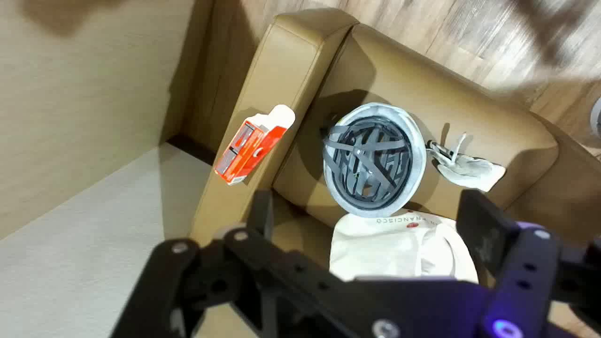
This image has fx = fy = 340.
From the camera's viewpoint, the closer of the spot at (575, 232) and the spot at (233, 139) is the spot at (233, 139).
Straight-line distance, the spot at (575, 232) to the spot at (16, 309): 122.7 centimeters.
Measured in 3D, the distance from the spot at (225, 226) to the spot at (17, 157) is 51.2 centimeters.
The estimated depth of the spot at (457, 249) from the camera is 77.8 centimeters.
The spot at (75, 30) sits 76.5 centimeters from the camera.
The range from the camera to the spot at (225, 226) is 77.0 centimeters.
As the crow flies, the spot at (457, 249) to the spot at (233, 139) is 55.1 centimeters.
